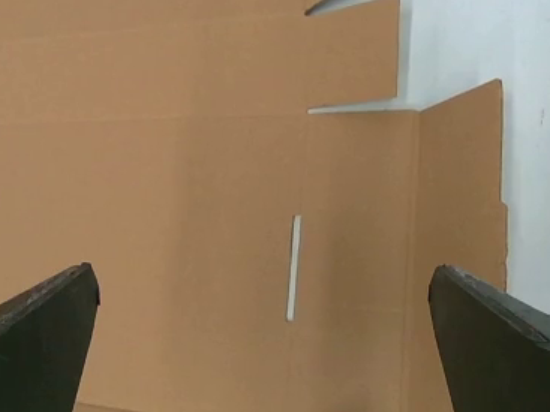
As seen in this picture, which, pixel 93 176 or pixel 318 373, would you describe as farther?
pixel 93 176

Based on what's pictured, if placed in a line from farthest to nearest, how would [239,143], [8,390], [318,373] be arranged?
[239,143]
[318,373]
[8,390]

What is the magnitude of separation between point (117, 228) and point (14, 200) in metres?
0.088

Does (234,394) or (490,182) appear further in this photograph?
(234,394)

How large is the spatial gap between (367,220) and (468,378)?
201 millimetres

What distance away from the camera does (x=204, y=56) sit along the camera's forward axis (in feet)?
1.242

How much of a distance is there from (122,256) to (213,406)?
109 mm

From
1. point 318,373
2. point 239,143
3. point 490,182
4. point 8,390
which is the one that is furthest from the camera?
point 239,143

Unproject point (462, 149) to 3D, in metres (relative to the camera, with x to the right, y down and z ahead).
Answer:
(0.093, -0.028, 0.295)

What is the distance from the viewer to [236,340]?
0.330 m

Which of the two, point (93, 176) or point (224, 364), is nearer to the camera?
point (224, 364)

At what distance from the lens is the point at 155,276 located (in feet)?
1.162

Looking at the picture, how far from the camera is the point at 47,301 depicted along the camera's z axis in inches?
4.62

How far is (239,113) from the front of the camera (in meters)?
0.360

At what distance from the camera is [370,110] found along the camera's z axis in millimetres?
338

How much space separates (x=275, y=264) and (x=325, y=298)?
0.116 feet

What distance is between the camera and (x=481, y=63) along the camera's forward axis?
12.74 inches

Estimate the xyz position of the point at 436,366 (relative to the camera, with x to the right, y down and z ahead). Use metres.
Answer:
(0.080, 0.080, 0.293)

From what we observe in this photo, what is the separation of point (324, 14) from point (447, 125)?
10.7 centimetres

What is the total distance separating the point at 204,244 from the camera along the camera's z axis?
1.143 feet

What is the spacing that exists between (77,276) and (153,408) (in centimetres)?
22.3

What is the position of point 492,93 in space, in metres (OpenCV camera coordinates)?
(0.103, -0.054, 0.281)

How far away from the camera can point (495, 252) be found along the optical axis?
268mm
